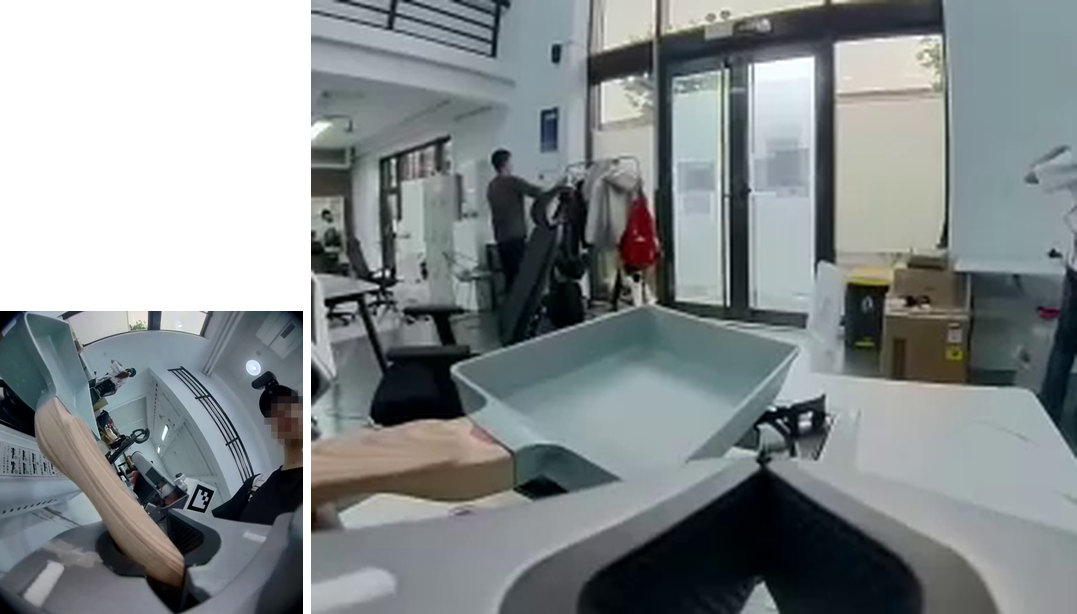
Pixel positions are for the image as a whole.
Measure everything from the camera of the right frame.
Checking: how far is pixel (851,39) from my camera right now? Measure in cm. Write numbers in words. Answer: Two hundred fifty-three centimetres
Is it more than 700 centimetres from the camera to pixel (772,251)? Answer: Nope
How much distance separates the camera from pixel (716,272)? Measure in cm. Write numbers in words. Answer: Three hundred fifty-one centimetres
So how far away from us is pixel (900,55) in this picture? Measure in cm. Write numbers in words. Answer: Two hundred forty centimetres
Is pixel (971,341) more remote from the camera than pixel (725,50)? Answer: Nope
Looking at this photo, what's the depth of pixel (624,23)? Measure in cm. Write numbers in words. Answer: Three hundred forty-eight centimetres
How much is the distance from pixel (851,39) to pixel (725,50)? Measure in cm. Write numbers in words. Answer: One hundred six centimetres
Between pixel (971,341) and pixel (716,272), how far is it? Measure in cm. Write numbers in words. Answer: Two hundred six centimetres
